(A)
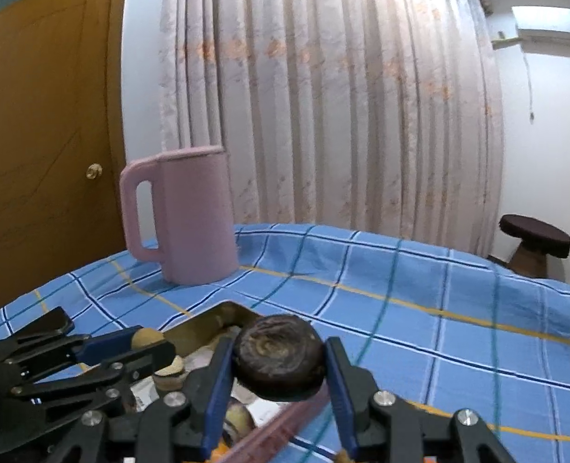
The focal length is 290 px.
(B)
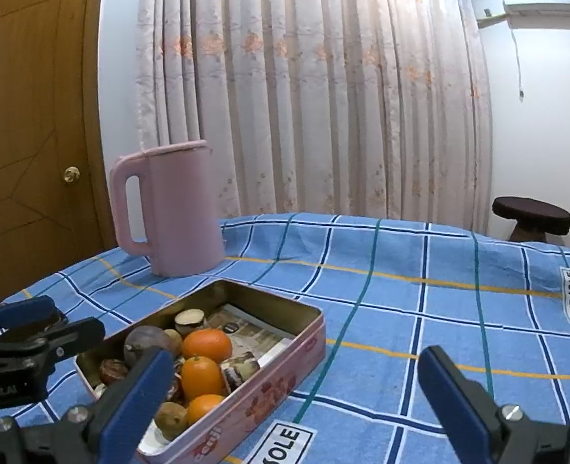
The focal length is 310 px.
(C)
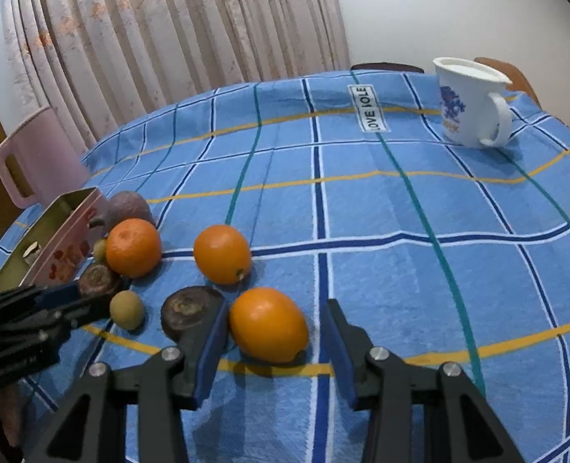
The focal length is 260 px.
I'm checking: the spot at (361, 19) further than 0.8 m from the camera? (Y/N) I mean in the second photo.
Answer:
Y
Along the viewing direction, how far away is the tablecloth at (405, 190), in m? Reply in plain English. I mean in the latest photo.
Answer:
Somewhere near 0.188 m.
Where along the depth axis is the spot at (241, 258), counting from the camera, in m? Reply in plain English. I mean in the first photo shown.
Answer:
0.524 m or so.
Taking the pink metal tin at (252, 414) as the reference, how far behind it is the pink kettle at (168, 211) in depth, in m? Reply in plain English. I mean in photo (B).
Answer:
Roughly 0.269 m farther from the camera.
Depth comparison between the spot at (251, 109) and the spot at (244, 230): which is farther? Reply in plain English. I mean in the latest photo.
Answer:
The spot at (251, 109).
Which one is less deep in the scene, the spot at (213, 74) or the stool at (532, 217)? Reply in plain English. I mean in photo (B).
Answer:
The spot at (213, 74) is nearer.
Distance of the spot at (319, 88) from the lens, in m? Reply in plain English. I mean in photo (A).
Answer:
That's 1.176 m.
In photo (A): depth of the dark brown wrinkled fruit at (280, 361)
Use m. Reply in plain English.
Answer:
It's 0.098 m away.
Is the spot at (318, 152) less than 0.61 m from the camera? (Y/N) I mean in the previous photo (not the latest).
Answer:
N
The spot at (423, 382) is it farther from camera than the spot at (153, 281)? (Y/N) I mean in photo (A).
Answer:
N
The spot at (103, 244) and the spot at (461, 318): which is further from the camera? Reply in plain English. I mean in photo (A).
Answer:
Looks like the spot at (103, 244).
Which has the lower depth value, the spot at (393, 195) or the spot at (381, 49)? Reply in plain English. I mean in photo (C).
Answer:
The spot at (393, 195) is in front.
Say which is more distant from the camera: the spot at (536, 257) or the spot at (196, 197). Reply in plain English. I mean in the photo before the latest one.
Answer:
The spot at (196, 197).
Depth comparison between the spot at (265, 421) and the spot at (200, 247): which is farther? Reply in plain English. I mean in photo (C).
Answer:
The spot at (200, 247) is farther.
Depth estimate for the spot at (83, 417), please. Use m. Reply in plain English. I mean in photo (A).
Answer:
Maybe 0.053 m.
